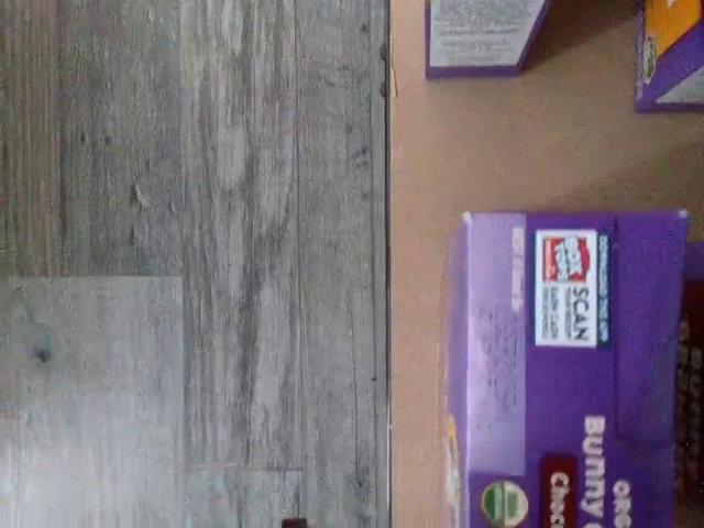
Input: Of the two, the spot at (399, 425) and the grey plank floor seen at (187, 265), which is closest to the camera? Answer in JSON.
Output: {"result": "spot at (399, 425)"}
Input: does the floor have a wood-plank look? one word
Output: Yes
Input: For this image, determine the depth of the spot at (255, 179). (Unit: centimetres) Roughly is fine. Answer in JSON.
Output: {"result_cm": 42}
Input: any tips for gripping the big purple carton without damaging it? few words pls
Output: Grip gently, thin cardboard crushes easily
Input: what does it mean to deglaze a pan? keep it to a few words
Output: Loosening browned bits with liquid
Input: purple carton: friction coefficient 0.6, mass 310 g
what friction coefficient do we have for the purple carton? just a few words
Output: 0.6
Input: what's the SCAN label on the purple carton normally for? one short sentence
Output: It's scanned to earn cash for schools.
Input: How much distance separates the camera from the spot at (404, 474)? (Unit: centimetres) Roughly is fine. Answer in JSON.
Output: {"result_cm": 35}
